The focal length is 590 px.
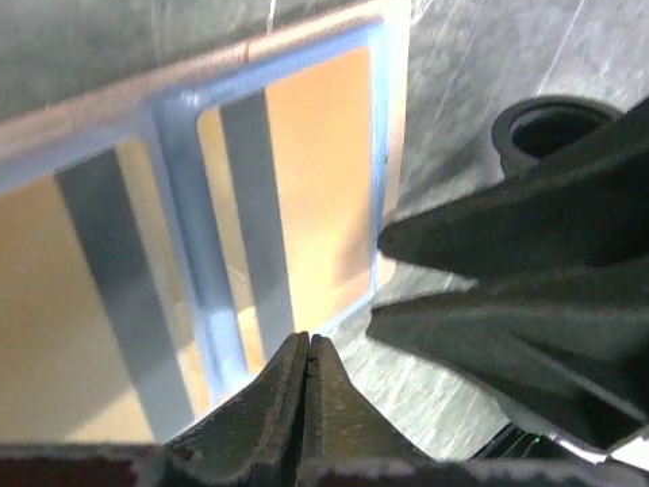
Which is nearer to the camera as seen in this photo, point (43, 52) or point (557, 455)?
point (43, 52)

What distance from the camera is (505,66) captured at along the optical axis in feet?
0.779

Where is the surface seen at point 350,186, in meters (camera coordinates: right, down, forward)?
(0.009, -0.018, 0.189)

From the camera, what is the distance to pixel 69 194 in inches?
4.65

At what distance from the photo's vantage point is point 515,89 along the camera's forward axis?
254 millimetres

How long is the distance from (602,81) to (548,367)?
8.91 inches

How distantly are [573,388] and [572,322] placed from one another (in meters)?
0.030

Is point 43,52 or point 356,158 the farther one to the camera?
point 356,158

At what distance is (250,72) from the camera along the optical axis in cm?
14.3

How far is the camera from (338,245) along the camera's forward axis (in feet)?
0.641

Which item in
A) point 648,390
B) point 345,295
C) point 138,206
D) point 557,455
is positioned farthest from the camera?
point 557,455

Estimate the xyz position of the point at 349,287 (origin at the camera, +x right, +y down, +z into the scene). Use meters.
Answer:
(0.009, 0.016, 0.211)

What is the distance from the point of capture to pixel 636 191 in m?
0.168

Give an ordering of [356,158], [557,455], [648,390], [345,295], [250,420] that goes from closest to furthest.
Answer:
[250,420]
[648,390]
[356,158]
[345,295]
[557,455]

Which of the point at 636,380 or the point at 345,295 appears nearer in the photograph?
the point at 636,380

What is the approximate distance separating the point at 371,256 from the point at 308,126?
67 mm

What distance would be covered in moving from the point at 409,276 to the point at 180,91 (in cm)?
14.2

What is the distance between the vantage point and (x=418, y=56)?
19.2cm

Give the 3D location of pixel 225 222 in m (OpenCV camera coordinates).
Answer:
(-0.026, -0.005, 0.152)

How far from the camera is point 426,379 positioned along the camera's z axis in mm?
309

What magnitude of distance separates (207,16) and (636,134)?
118 mm

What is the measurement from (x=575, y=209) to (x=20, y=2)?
0.492 ft

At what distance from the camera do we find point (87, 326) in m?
0.131
